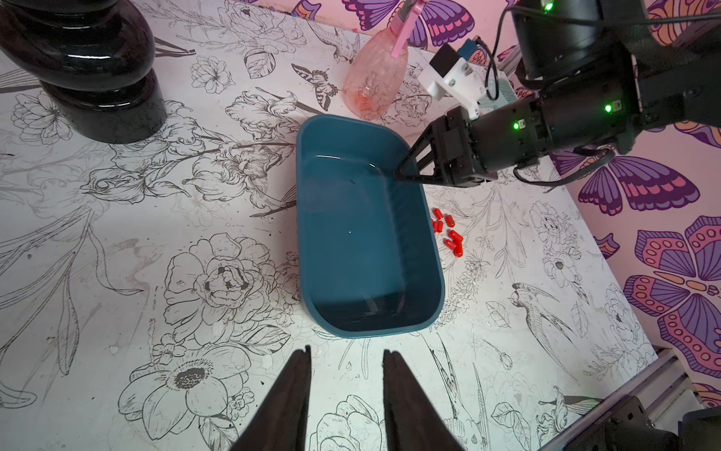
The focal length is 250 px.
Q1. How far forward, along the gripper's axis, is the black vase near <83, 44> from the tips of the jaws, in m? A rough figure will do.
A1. 0.17

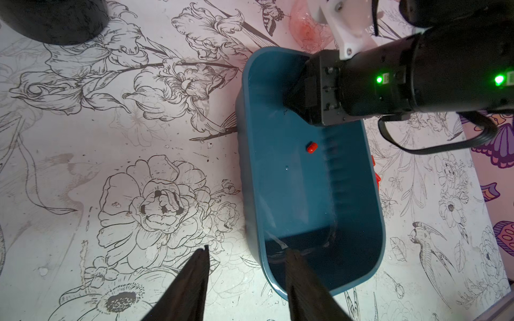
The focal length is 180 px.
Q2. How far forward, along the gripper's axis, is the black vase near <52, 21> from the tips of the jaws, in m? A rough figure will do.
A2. 0.13

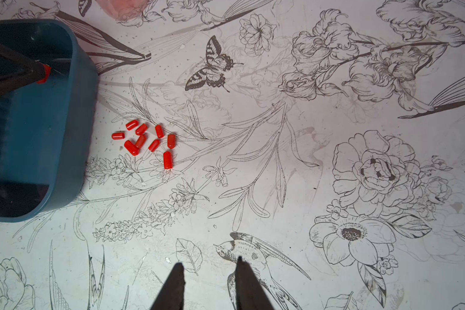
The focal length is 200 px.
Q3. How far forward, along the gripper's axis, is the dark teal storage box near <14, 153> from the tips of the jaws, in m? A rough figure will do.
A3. 0.22

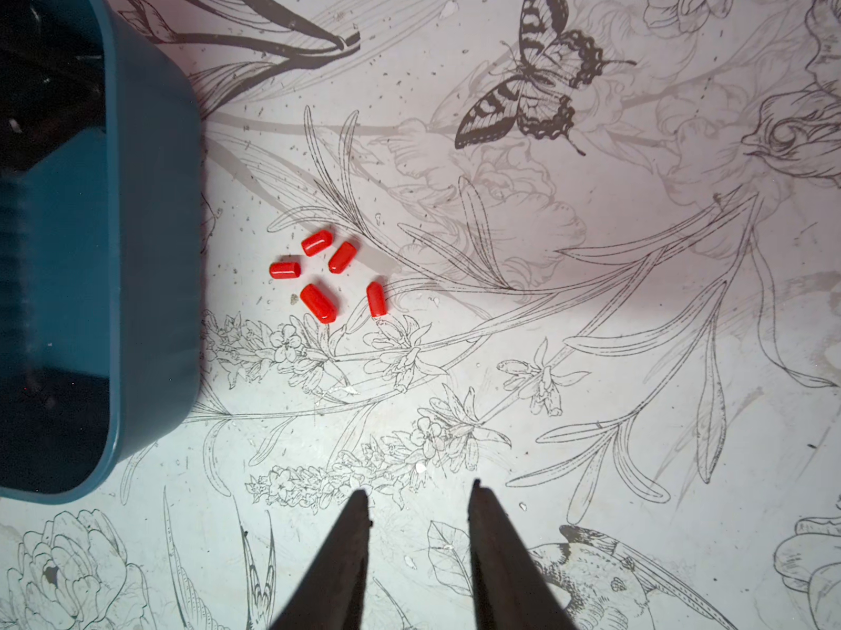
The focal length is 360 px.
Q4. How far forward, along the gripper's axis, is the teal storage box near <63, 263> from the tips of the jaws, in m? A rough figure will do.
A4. 0.17

